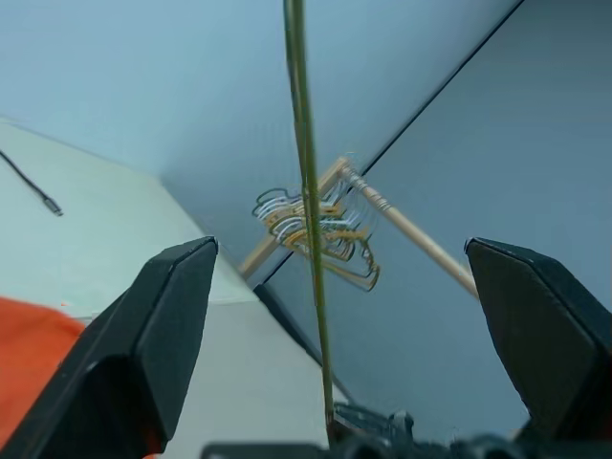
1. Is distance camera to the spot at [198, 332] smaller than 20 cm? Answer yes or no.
Yes
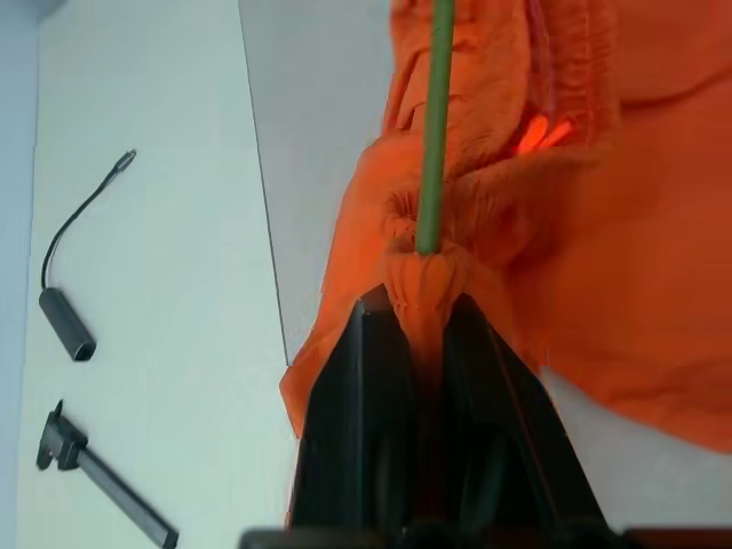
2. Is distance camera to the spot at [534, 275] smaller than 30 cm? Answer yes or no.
Yes
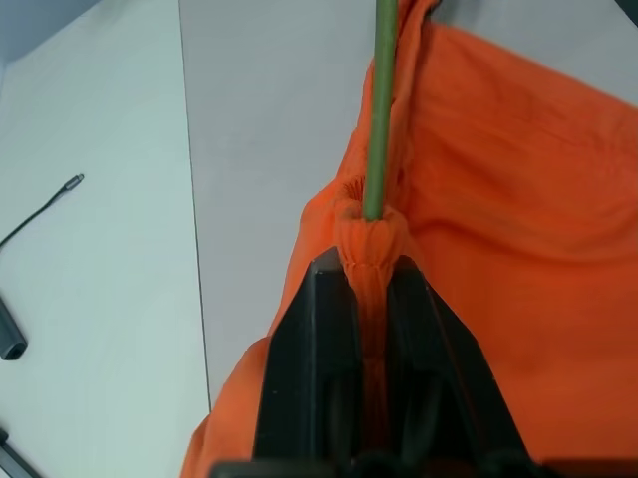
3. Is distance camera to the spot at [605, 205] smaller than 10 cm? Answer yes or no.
No
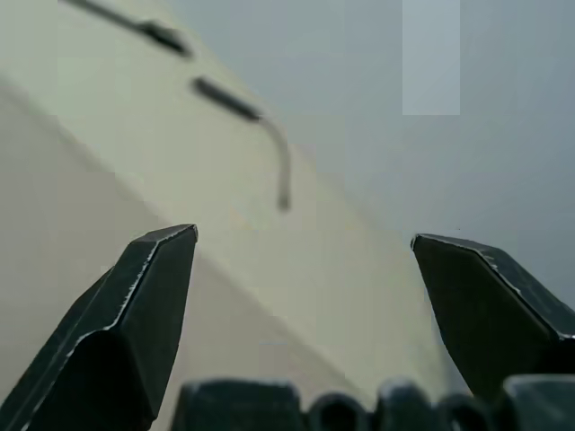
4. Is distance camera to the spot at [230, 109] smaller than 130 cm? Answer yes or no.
Yes
